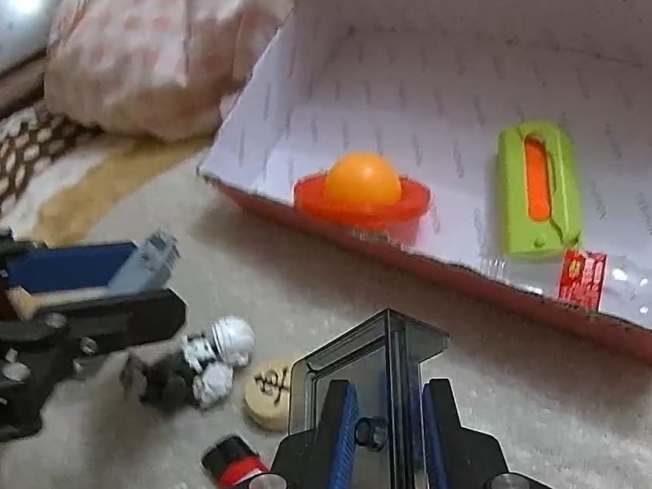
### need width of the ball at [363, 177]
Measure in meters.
0.037 meters

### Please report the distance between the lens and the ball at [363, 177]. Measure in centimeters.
22.8 centimeters

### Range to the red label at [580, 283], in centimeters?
18.8 centimeters

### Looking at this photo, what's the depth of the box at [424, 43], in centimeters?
30.7 centimeters

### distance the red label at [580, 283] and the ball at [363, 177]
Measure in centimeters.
11.2 centimeters

